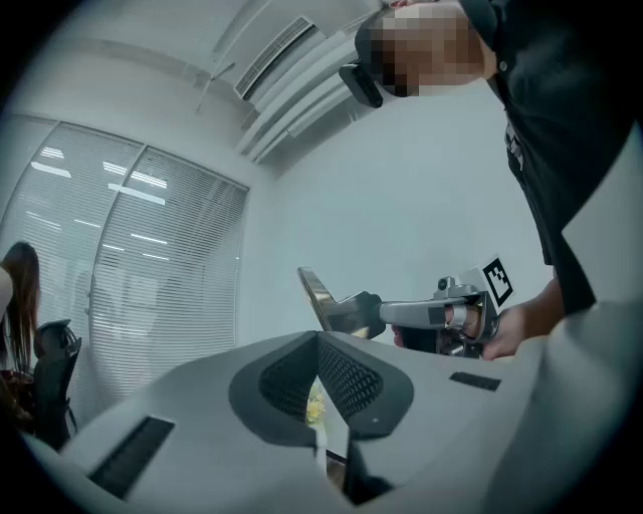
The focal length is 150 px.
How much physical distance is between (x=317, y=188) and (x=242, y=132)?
1.41m

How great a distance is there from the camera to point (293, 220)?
1344 millimetres

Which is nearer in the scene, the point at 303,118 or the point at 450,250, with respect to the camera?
the point at 450,250

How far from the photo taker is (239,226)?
1.33 metres

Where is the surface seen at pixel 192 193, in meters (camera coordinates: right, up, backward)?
(-1.110, 0.544, -1.021)

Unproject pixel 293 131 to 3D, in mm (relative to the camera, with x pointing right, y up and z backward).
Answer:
(-277, 1278, -1274)

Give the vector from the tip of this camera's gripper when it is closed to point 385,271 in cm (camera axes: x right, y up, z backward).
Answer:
(33.4, -2.9, -66.1)

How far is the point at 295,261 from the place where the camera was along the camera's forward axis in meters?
1.22

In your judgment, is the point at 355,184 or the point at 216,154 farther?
the point at 216,154

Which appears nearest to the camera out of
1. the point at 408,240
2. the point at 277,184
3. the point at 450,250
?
the point at 450,250

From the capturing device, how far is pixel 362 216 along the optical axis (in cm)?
92.0

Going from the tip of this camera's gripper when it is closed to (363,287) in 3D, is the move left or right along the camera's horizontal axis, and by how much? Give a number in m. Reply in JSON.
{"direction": "right", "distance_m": 0.230}

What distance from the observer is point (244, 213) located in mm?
1392

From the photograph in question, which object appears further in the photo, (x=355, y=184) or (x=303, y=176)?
(x=303, y=176)

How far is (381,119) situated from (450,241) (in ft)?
3.61

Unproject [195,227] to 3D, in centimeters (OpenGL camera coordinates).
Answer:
(-102.4, 23.5, -101.8)

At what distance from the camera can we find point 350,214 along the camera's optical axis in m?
0.98

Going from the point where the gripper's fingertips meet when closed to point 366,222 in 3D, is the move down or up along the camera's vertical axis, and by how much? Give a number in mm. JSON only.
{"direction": "up", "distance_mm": 261}

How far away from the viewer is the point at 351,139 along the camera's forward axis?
3.597 feet

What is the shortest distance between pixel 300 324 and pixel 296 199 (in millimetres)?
1103

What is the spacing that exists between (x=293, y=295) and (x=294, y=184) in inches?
43.09

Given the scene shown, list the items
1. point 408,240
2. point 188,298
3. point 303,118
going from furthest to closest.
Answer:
point 303,118 > point 188,298 > point 408,240

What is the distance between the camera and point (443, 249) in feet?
1.99

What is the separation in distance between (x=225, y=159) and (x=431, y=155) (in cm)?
181.4

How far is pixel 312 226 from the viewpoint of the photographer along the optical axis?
1171 mm

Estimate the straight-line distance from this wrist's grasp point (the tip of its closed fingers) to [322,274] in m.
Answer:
0.92

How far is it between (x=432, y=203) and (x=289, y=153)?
69.89 inches
